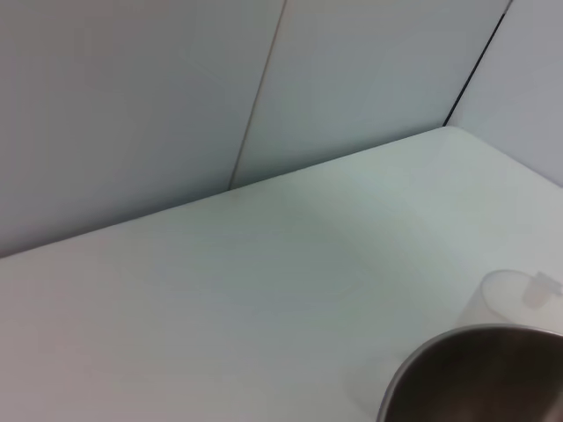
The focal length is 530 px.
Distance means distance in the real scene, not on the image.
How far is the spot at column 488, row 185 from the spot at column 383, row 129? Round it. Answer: 14cm
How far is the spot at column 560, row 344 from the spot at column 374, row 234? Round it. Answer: 22cm
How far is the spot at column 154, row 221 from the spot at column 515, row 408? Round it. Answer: 27cm
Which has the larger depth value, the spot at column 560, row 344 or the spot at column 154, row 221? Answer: The spot at column 154, row 221
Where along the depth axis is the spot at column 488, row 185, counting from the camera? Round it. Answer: 64cm
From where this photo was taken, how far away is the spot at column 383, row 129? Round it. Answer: 64cm
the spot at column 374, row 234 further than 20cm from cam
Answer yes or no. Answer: Yes
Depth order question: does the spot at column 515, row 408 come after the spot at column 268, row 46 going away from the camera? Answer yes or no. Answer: No
